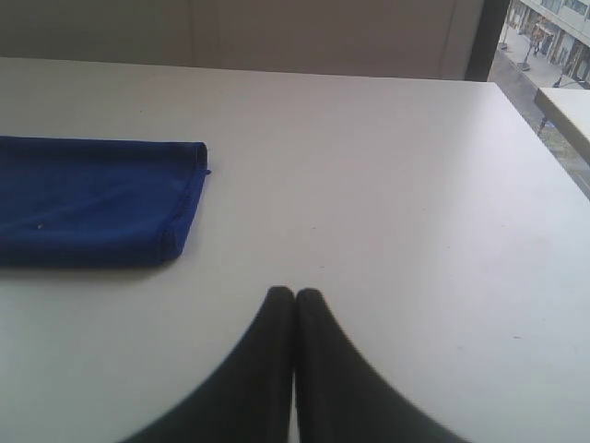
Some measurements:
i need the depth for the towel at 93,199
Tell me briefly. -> 40.1 cm or so.
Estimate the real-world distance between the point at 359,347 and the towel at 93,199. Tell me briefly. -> Roughly 26.0 cm.
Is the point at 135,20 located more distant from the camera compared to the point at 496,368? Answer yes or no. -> Yes.
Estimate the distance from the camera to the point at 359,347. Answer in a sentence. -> It's about 30.1 cm away.
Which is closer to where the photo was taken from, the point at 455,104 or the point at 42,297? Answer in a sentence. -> The point at 42,297 is nearer the lens.
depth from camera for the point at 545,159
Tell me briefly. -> 51.0 cm from the camera.
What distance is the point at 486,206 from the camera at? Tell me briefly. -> Roughly 43.3 cm.
